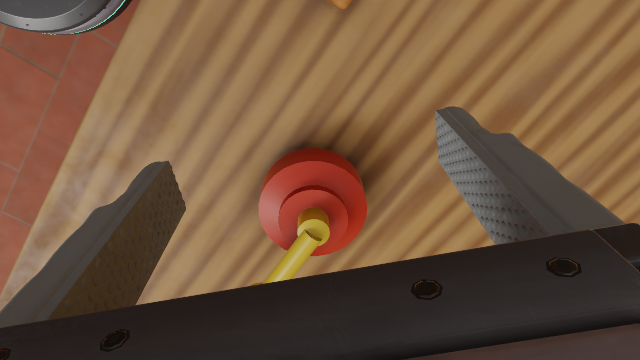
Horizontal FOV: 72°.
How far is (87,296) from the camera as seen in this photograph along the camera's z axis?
11.4 cm

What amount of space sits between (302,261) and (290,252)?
14 millimetres

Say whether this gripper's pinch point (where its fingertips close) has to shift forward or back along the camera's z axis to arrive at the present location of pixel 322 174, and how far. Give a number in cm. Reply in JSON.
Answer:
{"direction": "forward", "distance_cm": 23.6}

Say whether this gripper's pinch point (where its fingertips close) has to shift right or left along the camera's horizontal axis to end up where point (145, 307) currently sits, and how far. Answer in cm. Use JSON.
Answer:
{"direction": "left", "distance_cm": 2.4}

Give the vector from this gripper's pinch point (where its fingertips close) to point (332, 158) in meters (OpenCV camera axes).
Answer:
(0.019, -0.014, 0.251)

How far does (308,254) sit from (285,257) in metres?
0.023

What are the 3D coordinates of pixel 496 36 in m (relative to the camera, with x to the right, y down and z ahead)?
(0.169, -0.137, 0.421)

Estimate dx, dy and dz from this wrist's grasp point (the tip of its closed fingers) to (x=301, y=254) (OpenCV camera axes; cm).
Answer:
(-1.1, 7.6, 21.8)

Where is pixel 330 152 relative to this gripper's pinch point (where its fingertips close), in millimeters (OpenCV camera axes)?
(17, -20, 265)

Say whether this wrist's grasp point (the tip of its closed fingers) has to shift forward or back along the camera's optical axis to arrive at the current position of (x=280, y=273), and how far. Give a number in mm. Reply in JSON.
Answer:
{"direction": "forward", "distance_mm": 228}

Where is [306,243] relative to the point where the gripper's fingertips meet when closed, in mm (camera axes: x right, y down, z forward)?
(-6, 65, 213)

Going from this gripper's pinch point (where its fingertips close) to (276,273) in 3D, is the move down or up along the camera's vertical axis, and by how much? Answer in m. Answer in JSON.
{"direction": "down", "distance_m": 0.096}

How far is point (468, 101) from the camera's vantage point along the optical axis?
1.467ft

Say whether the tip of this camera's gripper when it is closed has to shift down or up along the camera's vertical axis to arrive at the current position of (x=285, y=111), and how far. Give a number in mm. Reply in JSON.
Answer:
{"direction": "up", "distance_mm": 62}

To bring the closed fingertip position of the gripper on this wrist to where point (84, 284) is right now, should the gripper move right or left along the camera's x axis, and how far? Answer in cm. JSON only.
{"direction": "left", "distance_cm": 5.4}

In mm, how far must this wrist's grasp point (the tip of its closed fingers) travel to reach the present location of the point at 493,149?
79

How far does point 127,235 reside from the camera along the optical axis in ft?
0.459

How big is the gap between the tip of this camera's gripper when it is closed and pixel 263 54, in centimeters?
26.6

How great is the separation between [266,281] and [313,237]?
0.226 feet

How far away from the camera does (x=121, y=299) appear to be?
0.130 m
